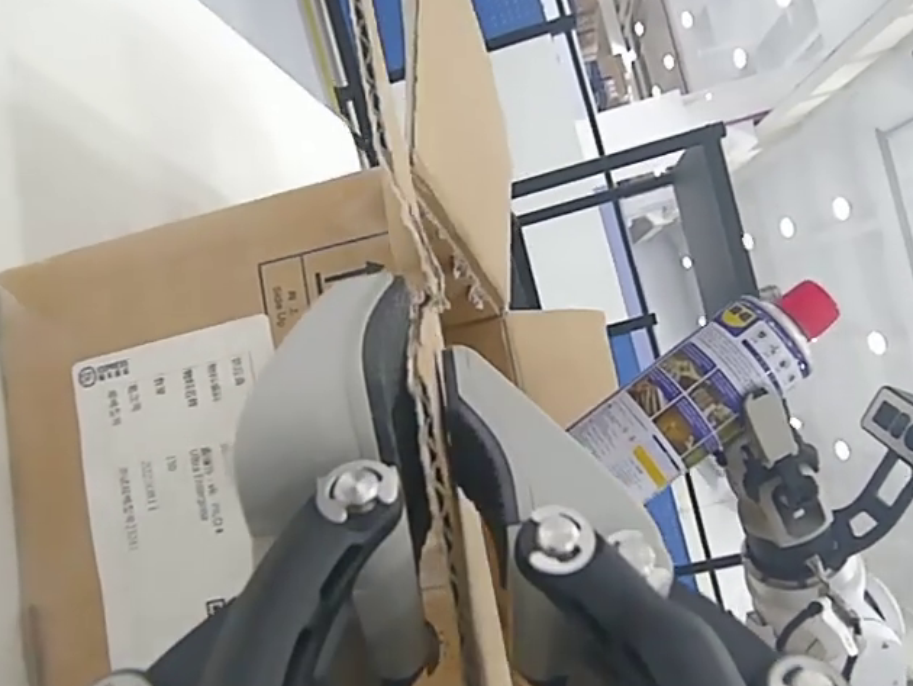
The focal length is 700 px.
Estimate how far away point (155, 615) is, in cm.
20.5
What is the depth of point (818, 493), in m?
0.430
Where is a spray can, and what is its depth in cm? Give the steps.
Location: (678, 414)
Edges: (683, 342), (742, 418)
Size in pixels = √((742 − 683)² + (418 − 342)²) = 96 px
Actual size ≈ 5.7 cm
Depth = focal length × actual size ÷ size in pixels = 700 × 5.7 ÷ 96 = 41.6 cm
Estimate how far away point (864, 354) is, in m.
6.091
